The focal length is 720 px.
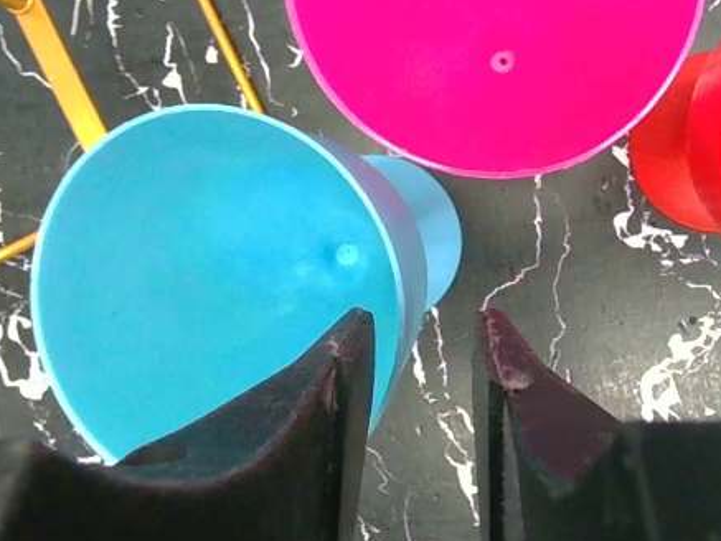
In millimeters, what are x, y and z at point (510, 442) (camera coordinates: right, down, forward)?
(17, 19, 78)

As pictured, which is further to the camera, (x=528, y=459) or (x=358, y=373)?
(x=358, y=373)

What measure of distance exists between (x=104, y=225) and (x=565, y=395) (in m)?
0.121

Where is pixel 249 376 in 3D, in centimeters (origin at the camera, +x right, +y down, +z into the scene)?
(-3.1, 3.0, 21.1)

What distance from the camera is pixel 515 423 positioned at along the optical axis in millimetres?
84

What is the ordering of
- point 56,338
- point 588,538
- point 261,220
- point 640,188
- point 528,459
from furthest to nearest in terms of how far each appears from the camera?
1. point 640,188
2. point 261,220
3. point 56,338
4. point 528,459
5. point 588,538

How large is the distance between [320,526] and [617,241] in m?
0.232

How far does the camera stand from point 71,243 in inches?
6.57

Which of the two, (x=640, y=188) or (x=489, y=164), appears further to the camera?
(x=640, y=188)

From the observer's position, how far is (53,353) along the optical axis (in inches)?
6.45

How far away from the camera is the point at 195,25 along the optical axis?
0.319 m

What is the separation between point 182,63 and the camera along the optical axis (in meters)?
0.322

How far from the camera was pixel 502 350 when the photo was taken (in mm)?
114

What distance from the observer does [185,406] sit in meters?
0.187

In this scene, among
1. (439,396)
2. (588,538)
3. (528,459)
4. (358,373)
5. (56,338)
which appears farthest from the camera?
(439,396)

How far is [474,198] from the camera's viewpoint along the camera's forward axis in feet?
0.991

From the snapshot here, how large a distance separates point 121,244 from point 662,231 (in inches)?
8.33

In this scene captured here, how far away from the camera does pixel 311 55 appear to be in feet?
0.463

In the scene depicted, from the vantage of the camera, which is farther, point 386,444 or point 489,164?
point 386,444

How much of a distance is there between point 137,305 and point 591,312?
0.618 ft

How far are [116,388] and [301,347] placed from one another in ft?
0.219

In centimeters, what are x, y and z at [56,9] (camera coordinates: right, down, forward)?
(-13.4, -11.7, 33.2)

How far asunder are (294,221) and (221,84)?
0.371ft
